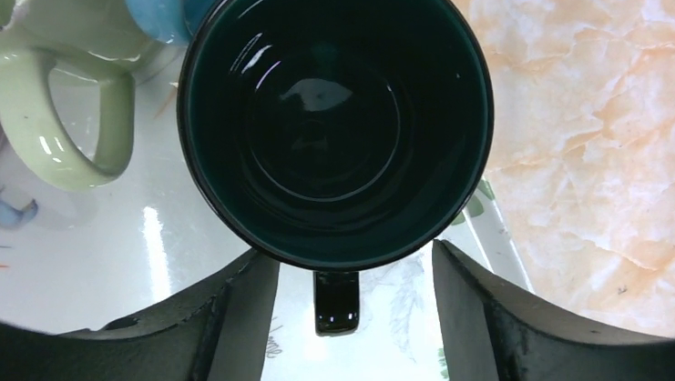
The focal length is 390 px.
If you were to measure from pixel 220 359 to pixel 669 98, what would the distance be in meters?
0.262

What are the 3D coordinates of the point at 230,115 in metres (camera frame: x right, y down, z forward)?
(-0.033, -0.023, 0.124)

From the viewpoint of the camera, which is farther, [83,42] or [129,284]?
[129,284]

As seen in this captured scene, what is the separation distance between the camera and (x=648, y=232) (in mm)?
225

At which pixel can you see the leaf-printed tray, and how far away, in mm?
[98, 281], 198 mm

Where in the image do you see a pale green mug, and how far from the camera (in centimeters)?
[24,106], 10.8 centimeters

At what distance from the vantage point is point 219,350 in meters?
0.091

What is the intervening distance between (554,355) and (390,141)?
94 mm

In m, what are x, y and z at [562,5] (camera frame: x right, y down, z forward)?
(0.116, -0.096, 0.199)

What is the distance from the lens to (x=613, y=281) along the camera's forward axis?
0.750 feet

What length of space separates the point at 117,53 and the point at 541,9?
19.8 centimetres

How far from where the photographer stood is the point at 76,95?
7.20 inches

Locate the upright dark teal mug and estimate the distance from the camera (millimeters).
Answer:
(335, 117), 143 millimeters

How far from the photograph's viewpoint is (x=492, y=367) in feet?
0.295

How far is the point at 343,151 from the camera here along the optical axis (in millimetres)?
145

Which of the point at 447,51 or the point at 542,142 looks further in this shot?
the point at 542,142

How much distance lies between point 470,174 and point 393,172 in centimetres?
3.5

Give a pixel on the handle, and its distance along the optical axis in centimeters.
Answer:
(336, 306), 13.2 centimeters

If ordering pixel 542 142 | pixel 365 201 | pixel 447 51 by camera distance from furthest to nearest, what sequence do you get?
pixel 542 142 → pixel 365 201 → pixel 447 51

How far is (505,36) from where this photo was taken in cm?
19.9

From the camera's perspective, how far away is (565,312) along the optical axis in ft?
0.263
